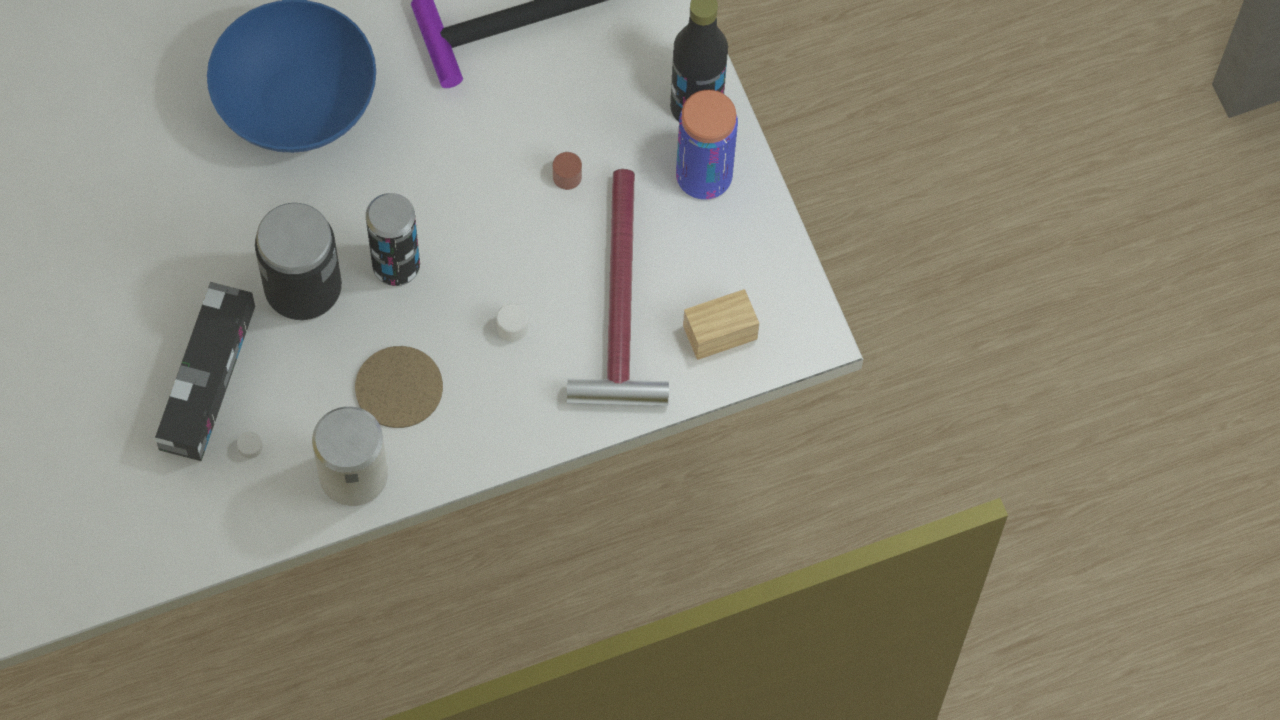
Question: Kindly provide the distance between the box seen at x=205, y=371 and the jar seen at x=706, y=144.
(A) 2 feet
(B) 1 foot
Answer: A

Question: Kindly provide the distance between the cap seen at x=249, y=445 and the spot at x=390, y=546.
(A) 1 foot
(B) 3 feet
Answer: B

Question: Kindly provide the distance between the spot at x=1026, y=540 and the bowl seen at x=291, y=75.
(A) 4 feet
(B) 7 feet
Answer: A

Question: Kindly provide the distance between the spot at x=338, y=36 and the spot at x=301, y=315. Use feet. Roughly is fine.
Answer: 1 foot

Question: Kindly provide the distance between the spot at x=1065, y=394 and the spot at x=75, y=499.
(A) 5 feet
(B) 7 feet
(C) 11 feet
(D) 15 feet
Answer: A

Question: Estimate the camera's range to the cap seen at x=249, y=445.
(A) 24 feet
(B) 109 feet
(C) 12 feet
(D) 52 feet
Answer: C

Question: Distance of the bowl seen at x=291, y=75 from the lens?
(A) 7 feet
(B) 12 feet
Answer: B

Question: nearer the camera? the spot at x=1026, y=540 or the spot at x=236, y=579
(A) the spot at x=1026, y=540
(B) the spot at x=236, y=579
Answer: B

